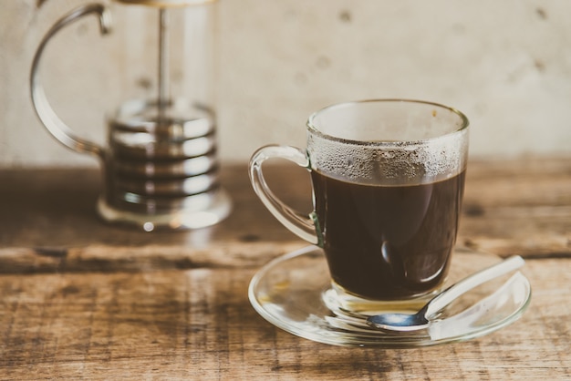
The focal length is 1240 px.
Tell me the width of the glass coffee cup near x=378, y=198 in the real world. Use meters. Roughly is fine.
0.10 meters

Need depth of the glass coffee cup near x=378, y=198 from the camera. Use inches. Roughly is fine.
24 inches

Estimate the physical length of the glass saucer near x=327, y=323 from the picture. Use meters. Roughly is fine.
0.14 meters

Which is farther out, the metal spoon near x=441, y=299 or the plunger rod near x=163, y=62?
the plunger rod

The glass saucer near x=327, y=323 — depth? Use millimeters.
606 millimeters

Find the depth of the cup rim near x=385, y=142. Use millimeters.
591 millimeters

